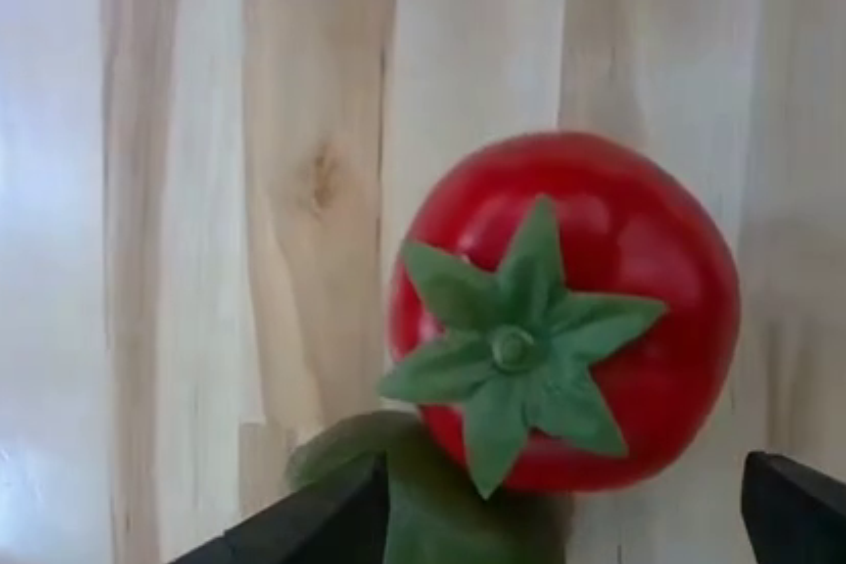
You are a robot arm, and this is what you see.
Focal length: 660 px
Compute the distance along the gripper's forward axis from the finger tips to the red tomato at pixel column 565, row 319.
Roughly 0.6 cm ahead of the tips.

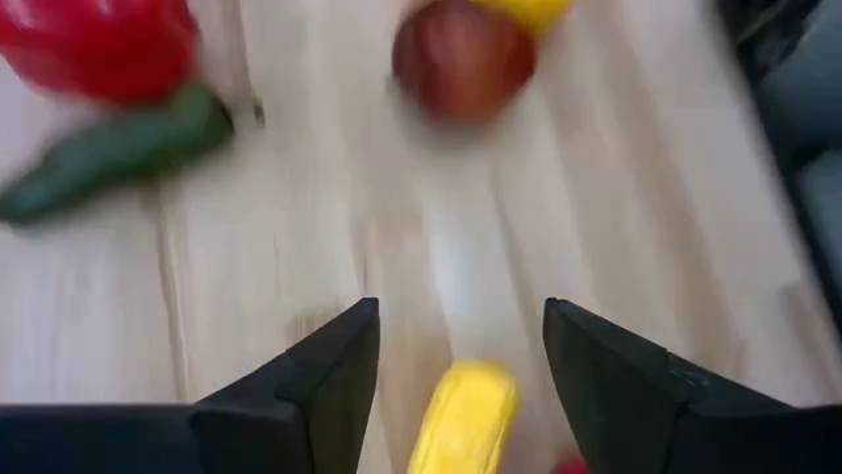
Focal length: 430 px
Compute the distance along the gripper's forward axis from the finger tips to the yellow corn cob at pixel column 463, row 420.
Roughly 5.9 cm ahead of the tips.

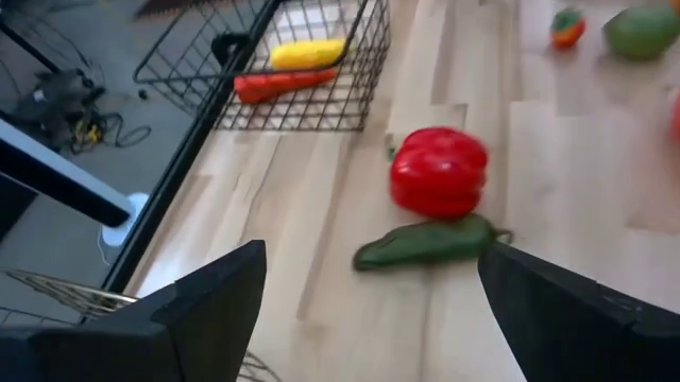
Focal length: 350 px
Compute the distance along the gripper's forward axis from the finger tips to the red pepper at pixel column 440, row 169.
Roughly 17.4 cm ahead of the tips.

